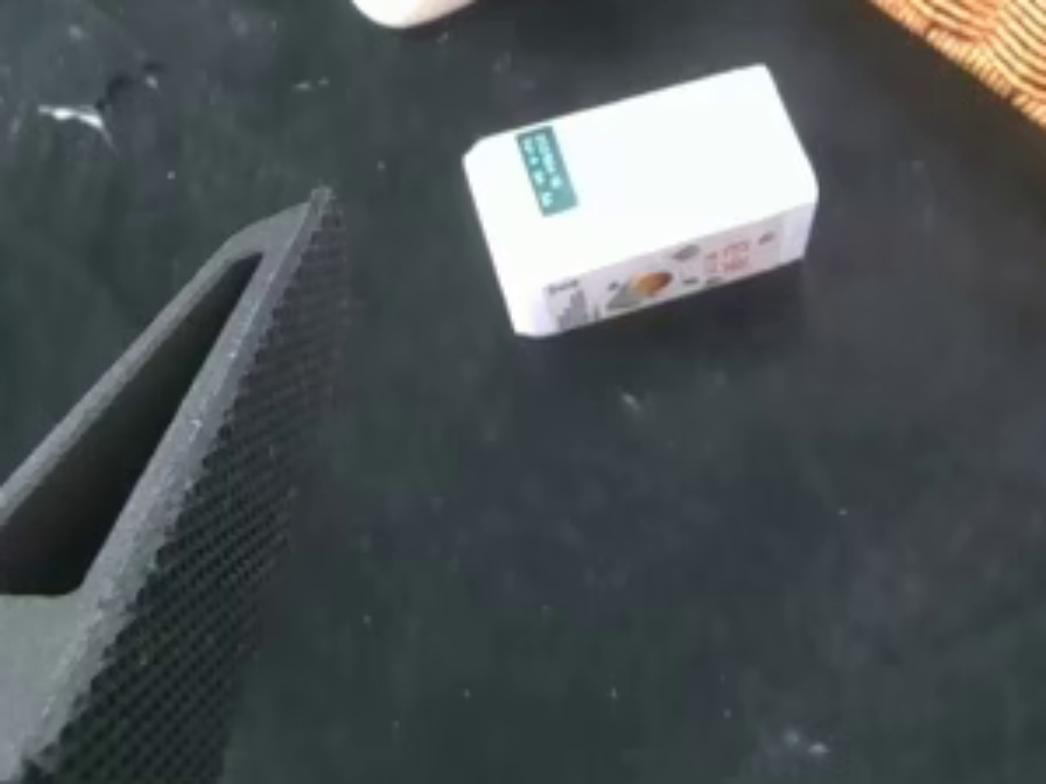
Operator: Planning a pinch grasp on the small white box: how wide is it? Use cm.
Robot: about 5.2 centimetres
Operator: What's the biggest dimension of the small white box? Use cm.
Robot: about 8.0 centimetres
